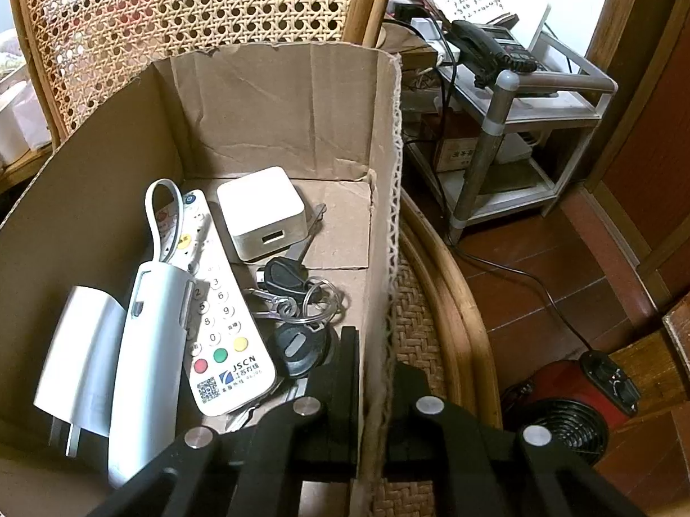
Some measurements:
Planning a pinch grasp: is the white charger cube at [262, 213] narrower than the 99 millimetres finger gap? Yes.
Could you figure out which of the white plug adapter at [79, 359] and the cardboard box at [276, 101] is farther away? The cardboard box.
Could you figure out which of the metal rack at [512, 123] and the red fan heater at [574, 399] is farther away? The metal rack.
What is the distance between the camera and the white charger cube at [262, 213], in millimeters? Around 191 millimetres.
